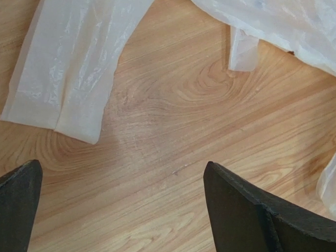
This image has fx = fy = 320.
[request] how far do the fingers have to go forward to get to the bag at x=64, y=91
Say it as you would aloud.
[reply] Six centimetres.
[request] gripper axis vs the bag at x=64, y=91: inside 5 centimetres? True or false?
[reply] True.
